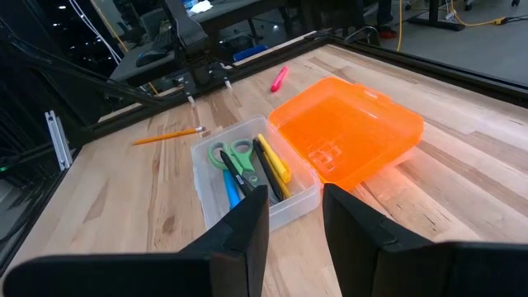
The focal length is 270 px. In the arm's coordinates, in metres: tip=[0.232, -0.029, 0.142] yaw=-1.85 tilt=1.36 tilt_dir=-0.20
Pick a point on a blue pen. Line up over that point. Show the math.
Blue pen: at (232, 190)
Where the gripper would land: below the image
Error right in the image ≈ -0.108 m
Error up in the image ≈ 0.176 m
Image right, in the arm's axes = (cos(yaw), sin(yaw)) = (cos(-1.85), sin(-1.85)) = (-0.276, -0.961)
Image up, in the arm's axes = (-sin(yaw), cos(yaw)) = (0.961, -0.276)
Move = error right * image right + error up * image up = -0.108 * (-0.276, -0.961) + 0.176 * (0.961, -0.276) = (0.199, 0.055) m
Target = tip + move = (0.232, -0.029) + (0.199, 0.055) = (0.431, 0.026) m
Length of the move = sqrt(0.199^2 + 0.055^2) = 0.206 m
Lined up before the move (within 0.02 m)? 0.206 >= 0.02, so no
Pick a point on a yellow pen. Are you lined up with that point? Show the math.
Yellow pen: at (281, 167)
Where the gripper would land: below the image
Error right in the image ≈ -0.041 m
Error up in the image ≈ 0.200 m
Image right, in the arm's axes = (cos(yaw), sin(yaw)) = (cos(-1.85), sin(-1.85)) = (-0.276, -0.961)
Image up, in the arm's axes = (-sin(yaw), cos(yaw)) = (0.961, -0.276)
Move = error right * image right + error up * image up = -0.041 * (-0.276, -0.961) + 0.200 * (0.961, -0.276) = (0.204, -0.016) m
Target = tip + move = (0.232, -0.029) + (0.204, -0.016) = (0.436, -0.045) m
Length of the move = sqrt(0.204^2 + (-0.016)^2) = 0.205 m
Lined up (within 0.02 m)? 0.205 >= 0.02, so no
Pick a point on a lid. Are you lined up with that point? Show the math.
Lid: at (349, 130)
Where the gripper would land: below the image
Error right in the image ≈ 0.061 m
Error up in the image ≈ 0.258 m
Image right, in the arm's axes = (cos(yaw), sin(yaw)) = (cos(-1.85), sin(-1.85)) = (-0.276, -0.961)
Image up, in the arm's axes = (-sin(yaw), cos(yaw)) = (0.961, -0.276)
Move = error right * image right + error up * image up = 0.061 * (-0.276, -0.961) + 0.258 * (0.961, -0.276) = (0.231, -0.130) m
Target = tip + move = (0.232, -0.029) + (0.231, -0.130) = (0.463, -0.159) m
Length of the move = sqrt(0.231^2 + (-0.130)^2) = 0.265 m
Lined up (within 0.02 m)? 0.265 >= 0.02, so no
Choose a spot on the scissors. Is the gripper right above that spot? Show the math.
Scissors: at (241, 157)
Where the gripper would land: below the image
Error right in the image ≈ -0.100 m
Error up in the image ≈ 0.240 m
Image right, in the arm's axes = (cos(yaw), sin(yaw)) = (cos(-1.85), sin(-1.85)) = (-0.276, -0.961)
Image up, in the arm's axes = (-sin(yaw), cos(yaw)) = (0.961, -0.276)
Move = error right * image right + error up * image up = -0.100 * (-0.276, -0.961) + 0.240 * (0.961, -0.276) = (0.258, 0.030) m
Target = tip + move = (0.232, -0.029) + (0.258, 0.030) = (0.490, 0.001) m
Length of the move = sqrt(0.258^2 + 0.030^2) = 0.260 m
Lined up (within 0.02 m)? 0.260 >= 0.02, so no
